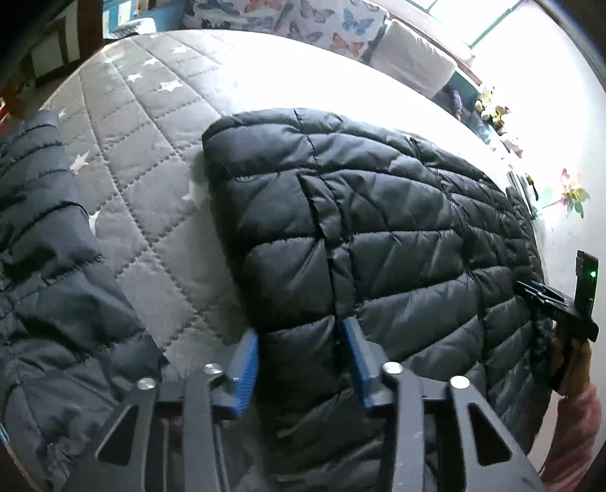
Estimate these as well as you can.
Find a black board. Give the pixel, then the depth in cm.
Black board not found
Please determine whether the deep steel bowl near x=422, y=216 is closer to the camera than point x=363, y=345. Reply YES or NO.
Can't see any deep steel bowl
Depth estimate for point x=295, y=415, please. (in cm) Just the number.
10.3
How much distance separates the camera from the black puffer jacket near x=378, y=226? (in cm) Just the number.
13.9
